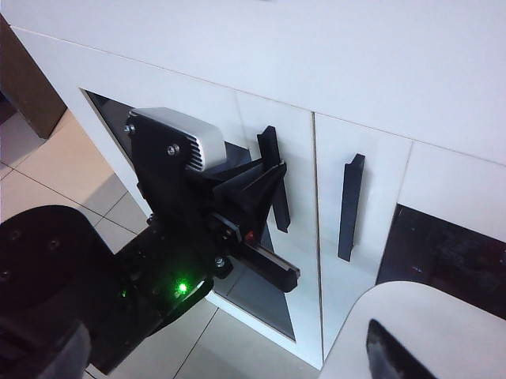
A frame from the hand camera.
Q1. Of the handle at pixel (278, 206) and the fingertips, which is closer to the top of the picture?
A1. the handle at pixel (278, 206)

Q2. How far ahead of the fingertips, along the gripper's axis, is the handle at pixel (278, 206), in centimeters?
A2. 24.4

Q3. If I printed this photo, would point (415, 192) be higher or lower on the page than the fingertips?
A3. higher

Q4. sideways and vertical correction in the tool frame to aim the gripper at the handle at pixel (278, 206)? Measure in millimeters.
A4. right 26 / down 128

